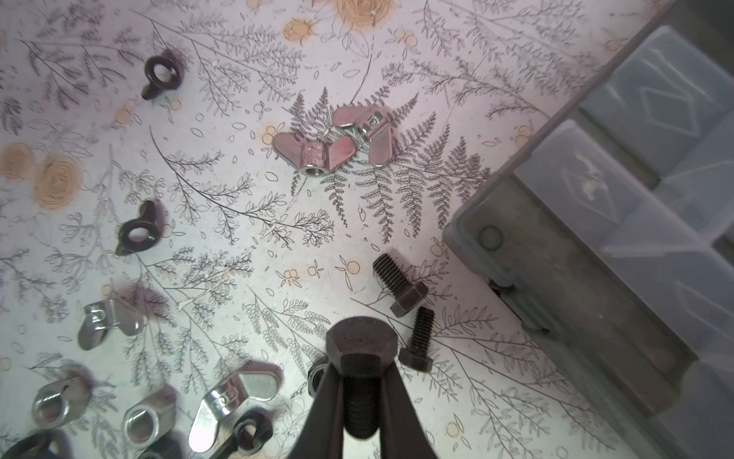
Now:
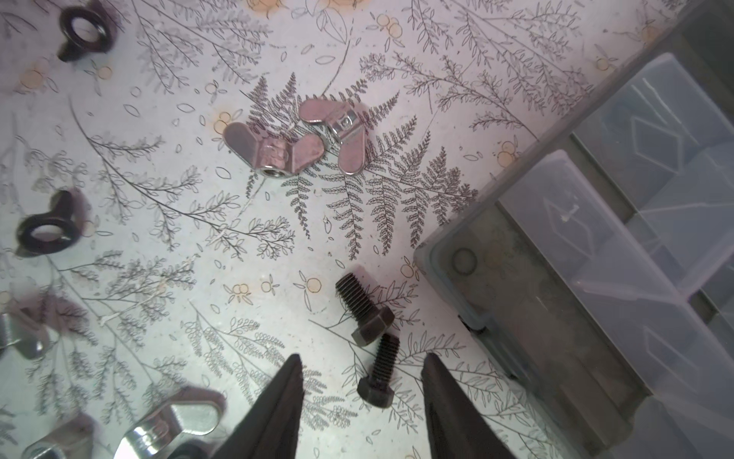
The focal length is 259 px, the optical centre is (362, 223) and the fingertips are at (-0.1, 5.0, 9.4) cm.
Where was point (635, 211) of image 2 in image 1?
[660, 179]
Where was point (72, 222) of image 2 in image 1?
[155, 226]
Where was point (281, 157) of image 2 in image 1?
[320, 157]
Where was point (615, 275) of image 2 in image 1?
[639, 233]
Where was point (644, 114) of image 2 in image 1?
[653, 83]
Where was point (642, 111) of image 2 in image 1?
[651, 80]
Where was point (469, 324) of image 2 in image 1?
[498, 283]
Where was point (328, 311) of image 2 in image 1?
[367, 290]
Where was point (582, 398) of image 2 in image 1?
[623, 365]
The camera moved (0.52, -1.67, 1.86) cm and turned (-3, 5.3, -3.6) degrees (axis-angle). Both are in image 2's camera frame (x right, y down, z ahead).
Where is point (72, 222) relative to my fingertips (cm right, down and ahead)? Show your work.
In image 1: (155, 226)
Lens distortion: small
Corrected for the turn = (155, 226) rotated by (3, -5.3, 3.6) degrees = (113, 197)
Shift in x = 113 - 72 = 41 px
Pixels from centre = 113 - 362 = -249 px
Depth = (focal length × move right - pixels from centre × move ahead) / shift = (259 × 0.52 - (-249) × 1.86) / 41 = (134.68 - (-463.14)) / 41 = 597.82 / 41 = 14.6 cm
Right of the camera ≈ -16.5 cm
Down from the camera ≈ 0.0 cm
From the fingertips = (right, down, depth) - fingertips = (-16.5, 0.0, 14.6) - (-0.1, 5.0, 9.4) = (-16.4, -5.0, 5.2) cm
Would closing now pinch that exact spot? no
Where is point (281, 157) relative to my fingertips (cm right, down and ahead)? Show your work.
In image 1: (320, 157)
Lens distortion: small
Corrected for the turn = (320, 157) rotated by (3, -5.3, 3.6) degrees = (299, 138)
Shift in y = 138 - 157 = -19 px
Pixels from centre = 138 - 223 = -85 px
Depth = (focal length × move down - pixels from centre × move ahead) / shift = (259 × (-1.67) - (-85) × 1.86) / (-19) = (-432.53 - (-158.1)) / (-19) = -274.43 / (-19) = 14.4 cm
Right of the camera ≈ -4.6 cm
Down from the camera ≈ -3.5 cm
From the fingertips = (right, down, depth) - fingertips = (-4.6, -3.5, 14.4) - (-0.1, 5.0, 9.4) = (-4.5, -8.5, 5.0) cm
Would closing now pinch that exact spot? no
